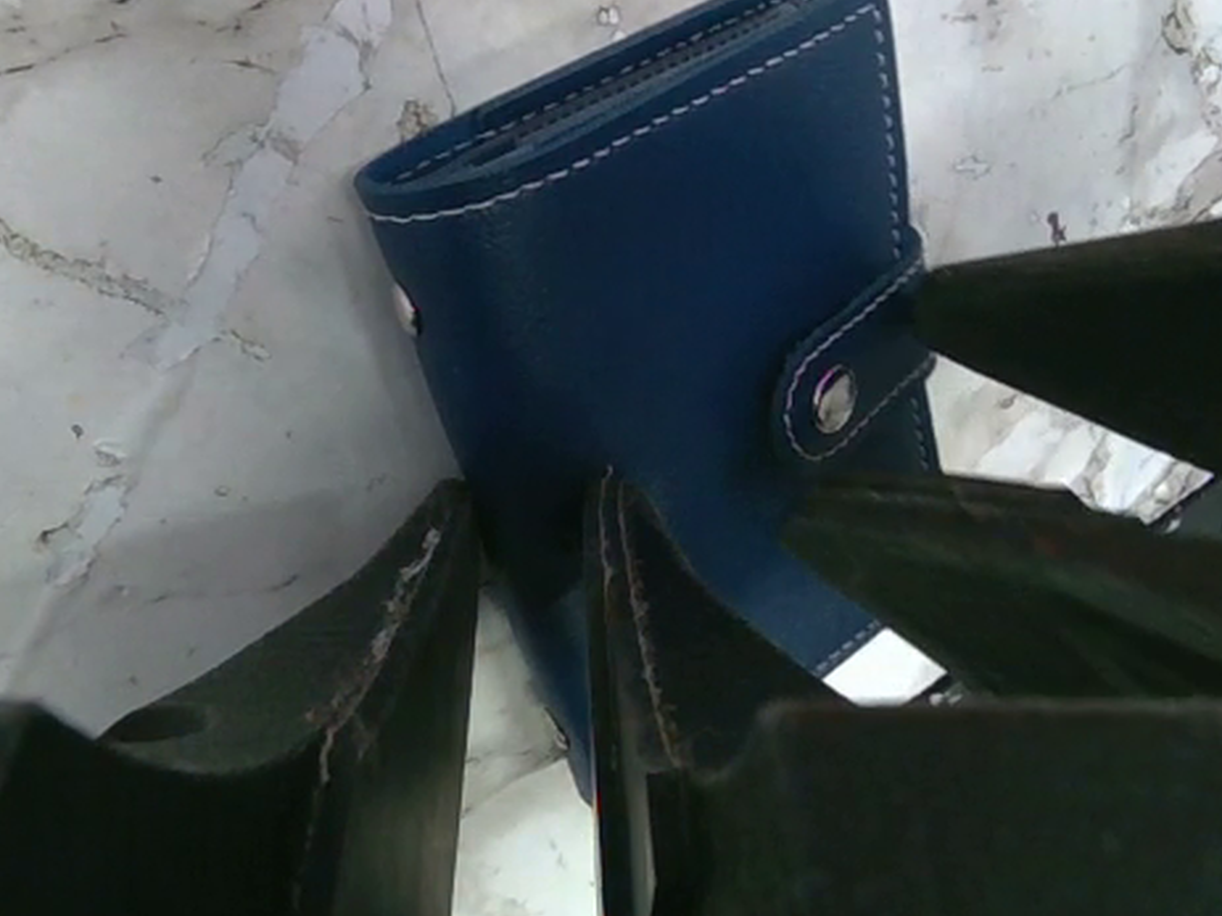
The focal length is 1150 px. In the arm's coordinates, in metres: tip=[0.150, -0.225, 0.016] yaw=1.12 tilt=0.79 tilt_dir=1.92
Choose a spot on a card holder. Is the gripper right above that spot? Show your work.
Card holder: pixel (661, 270)
Going straight down, the gripper lands at: (536, 506)
Offset right in the image ≈ 0.012 m
Offset up in the image ≈ 0.032 m
Image right, in the arm's axes = (cos(yaw), sin(yaw)) = (cos(1.12), sin(1.12)) = (0.436, 0.900)
Image up, in the arm's axes = (-sin(yaw), cos(yaw)) = (-0.900, 0.436)
Move = offset right × image right + offset up × image up = 0.012 × (0.436, 0.900) + 0.032 × (-0.900, 0.436) = (-0.024, 0.025) m
Target = tip + move = (0.150, -0.225) + (-0.024, 0.025) = (0.126, -0.200) m
Distance to move = √((-0.024)² + 0.025²) = 0.035 m
Lined up (within 0.02 m)? 0.035 ≥ 0.02, so no
